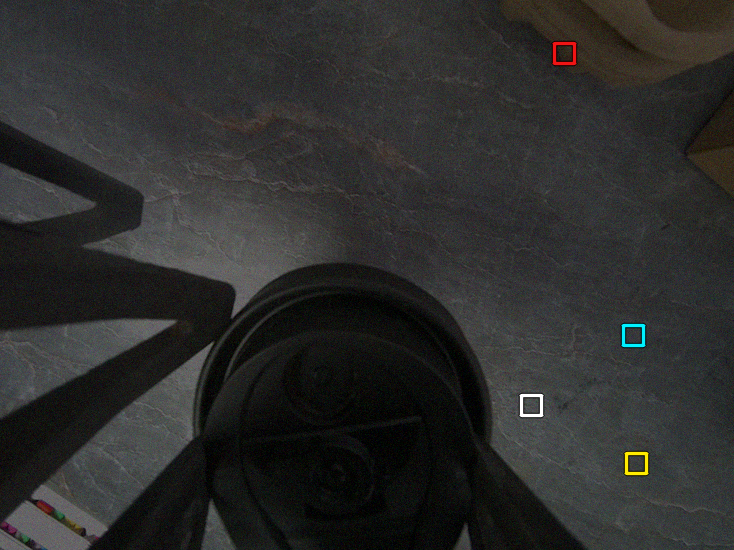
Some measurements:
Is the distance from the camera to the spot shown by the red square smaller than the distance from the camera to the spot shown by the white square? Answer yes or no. yes
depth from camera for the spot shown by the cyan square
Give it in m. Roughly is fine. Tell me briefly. Looks like 0.22m.
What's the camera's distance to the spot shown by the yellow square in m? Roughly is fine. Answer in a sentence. That's 0.23m.
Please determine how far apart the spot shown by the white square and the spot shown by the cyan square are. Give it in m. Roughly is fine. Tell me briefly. About 0.07m.
